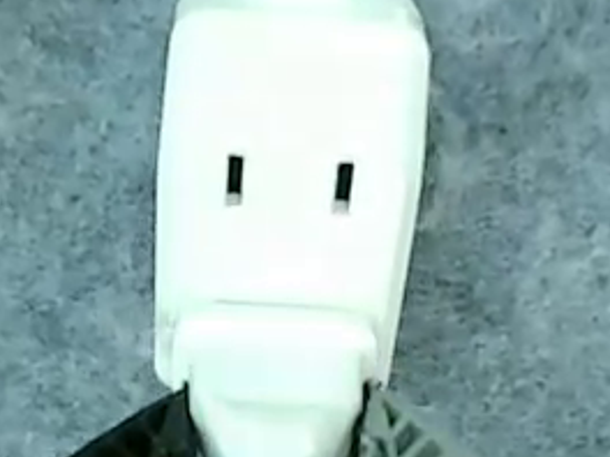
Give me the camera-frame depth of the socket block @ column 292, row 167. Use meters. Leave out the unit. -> 0.131
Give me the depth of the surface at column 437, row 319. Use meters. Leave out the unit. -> 0.180
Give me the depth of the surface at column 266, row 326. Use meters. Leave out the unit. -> 0.130
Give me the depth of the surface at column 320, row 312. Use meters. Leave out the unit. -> 0.132
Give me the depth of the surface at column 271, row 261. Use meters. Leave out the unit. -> 0.133
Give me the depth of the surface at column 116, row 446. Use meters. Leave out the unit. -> 0.118
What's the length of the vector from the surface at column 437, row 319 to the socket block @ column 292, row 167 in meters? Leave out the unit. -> 0.059
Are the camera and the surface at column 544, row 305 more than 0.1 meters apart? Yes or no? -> yes
